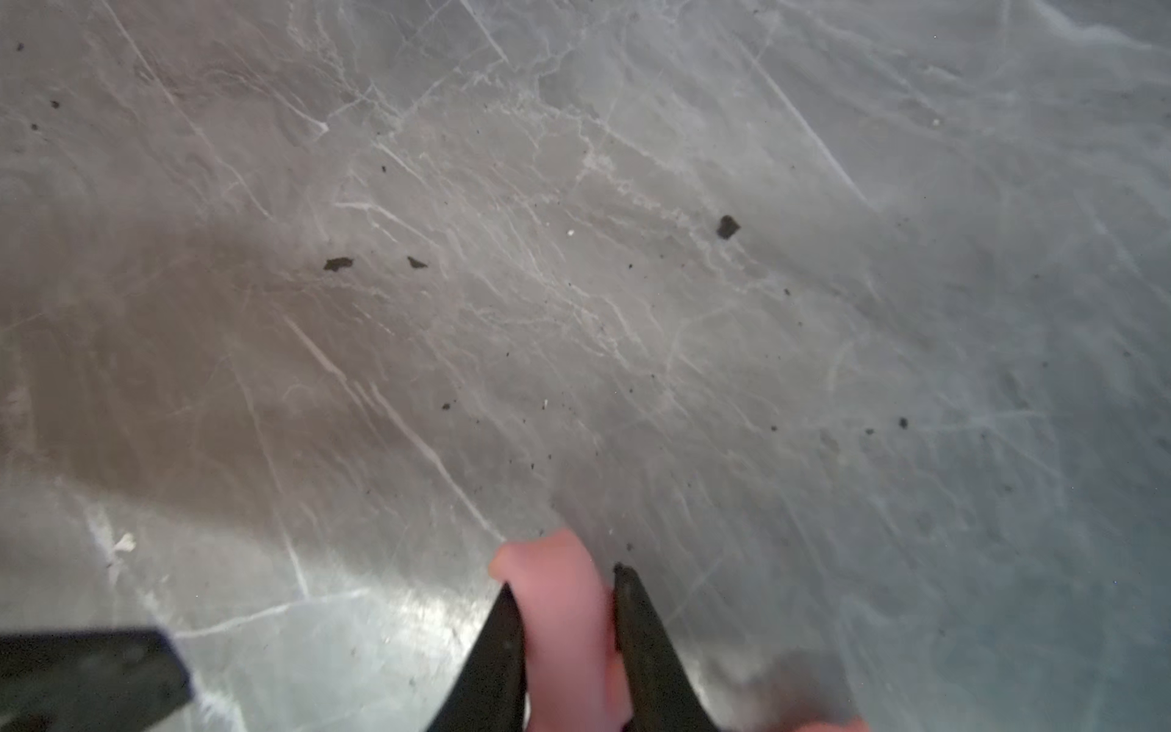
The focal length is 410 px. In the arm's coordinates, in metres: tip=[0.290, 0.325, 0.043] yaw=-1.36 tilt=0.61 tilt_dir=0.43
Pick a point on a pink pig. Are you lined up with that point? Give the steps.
Pink pig: pixel (563, 609)
Where the gripper would land, going straight down: (567, 588)
Offset right in the image: about 0.002 m
Offset up in the image: about 0.003 m
Image right, in the arm's axes = (cos(yaw), sin(yaw)) = (cos(-1.36), sin(-1.36)) = (0.209, -0.978)
Image up, in the arm's axes = (-sin(yaw), cos(yaw)) = (0.978, 0.209)
Move = offset right * image right + offset up * image up = 0.002 * (0.209, -0.978) + 0.003 * (0.978, 0.209) = (0.003, -0.001) m
Goal = tip + move = (0.290, 0.325) + (0.003, -0.001) = (0.293, 0.324) m
Distance to move = sqrt(0.003^2 + (-0.001)^2) = 0.003 m
Lined up (within 0.02 m)? 0.003 < 0.02, so yes
